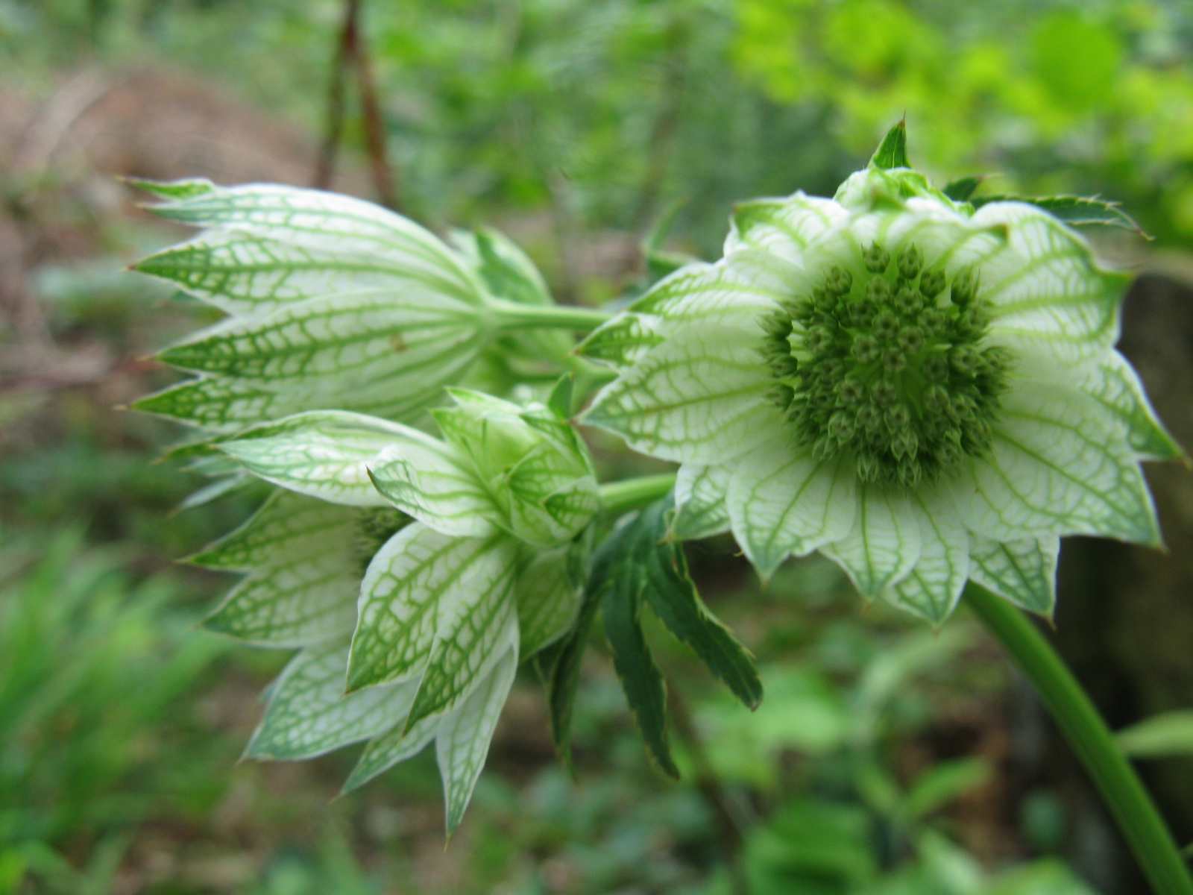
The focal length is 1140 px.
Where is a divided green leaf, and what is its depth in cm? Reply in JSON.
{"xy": [675, 606], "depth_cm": 6.7}
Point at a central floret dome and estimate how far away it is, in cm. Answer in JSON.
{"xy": [888, 367], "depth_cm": 6.9}
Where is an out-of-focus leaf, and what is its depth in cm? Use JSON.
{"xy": [1075, 212], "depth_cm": 6.2}
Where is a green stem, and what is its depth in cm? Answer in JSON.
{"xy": [548, 315], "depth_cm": 8.0}
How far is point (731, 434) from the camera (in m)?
0.066
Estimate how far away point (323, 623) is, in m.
0.073
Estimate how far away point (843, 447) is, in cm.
6.9
